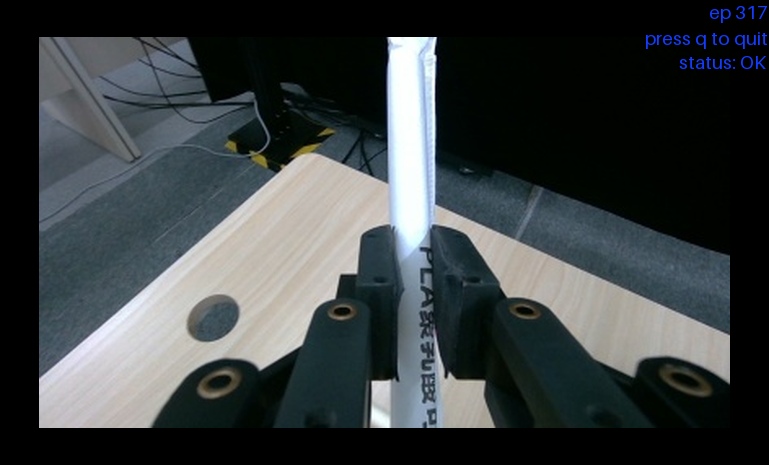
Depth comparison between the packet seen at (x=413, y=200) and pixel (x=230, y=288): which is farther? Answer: pixel (x=230, y=288)
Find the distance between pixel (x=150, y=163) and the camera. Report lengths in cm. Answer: 139.7
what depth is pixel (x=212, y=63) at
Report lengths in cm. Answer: 129.2
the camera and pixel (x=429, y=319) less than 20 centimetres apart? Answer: yes
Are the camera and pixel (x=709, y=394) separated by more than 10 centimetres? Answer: no
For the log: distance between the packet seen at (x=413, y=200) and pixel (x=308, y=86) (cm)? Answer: 146.8
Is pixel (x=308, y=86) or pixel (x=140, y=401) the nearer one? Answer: pixel (x=140, y=401)
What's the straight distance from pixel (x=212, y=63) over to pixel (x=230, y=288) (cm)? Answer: 124.3
